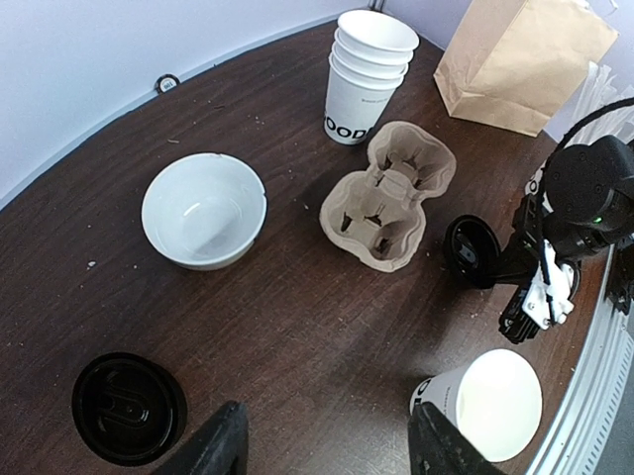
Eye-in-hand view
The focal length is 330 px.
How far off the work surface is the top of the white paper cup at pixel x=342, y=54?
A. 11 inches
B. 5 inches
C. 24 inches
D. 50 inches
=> B
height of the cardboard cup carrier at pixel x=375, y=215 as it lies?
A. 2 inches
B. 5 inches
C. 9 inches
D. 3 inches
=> A
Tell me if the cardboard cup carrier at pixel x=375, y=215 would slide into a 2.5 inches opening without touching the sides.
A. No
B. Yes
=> A
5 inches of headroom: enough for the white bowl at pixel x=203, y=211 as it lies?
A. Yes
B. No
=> A
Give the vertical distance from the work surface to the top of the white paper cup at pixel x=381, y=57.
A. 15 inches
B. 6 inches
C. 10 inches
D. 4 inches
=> B
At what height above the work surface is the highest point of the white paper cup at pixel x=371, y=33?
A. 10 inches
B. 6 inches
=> B
